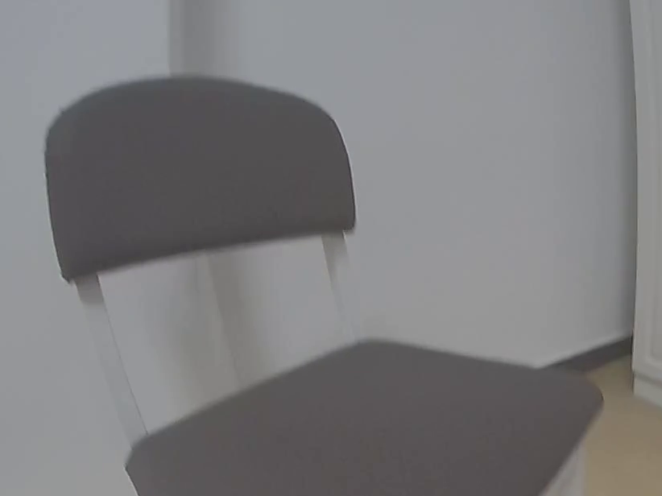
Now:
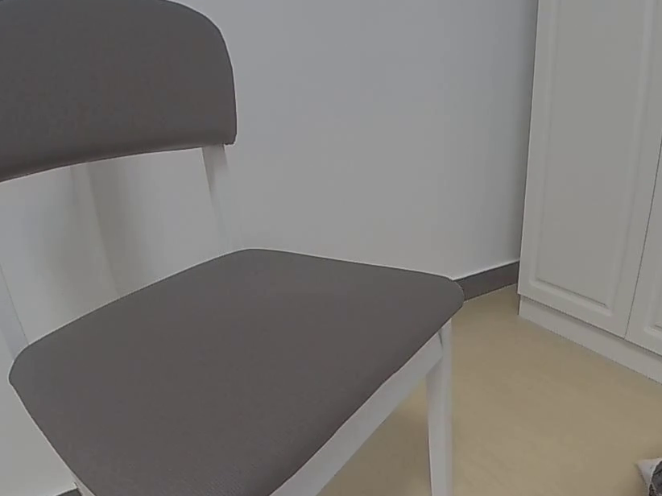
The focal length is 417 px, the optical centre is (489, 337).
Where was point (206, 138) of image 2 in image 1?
[325, 226]
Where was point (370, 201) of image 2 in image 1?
[481, 282]
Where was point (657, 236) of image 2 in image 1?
out of view
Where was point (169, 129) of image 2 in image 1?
[290, 220]
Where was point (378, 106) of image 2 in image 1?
[486, 188]
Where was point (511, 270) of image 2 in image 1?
[623, 346]
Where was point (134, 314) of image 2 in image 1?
[257, 408]
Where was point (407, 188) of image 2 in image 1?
[518, 268]
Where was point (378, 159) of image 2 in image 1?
[488, 240]
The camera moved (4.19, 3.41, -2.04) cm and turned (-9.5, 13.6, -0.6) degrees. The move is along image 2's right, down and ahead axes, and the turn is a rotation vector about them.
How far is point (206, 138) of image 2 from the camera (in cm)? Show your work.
In image 1: (325, 226)
Lens distortion: too large to triangulate
Estimated depth ≈ 46.5 cm
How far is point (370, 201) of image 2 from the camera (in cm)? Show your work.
In image 1: (481, 282)
Lens distortion: too large to triangulate
Estimated depth ≈ 107.6 cm
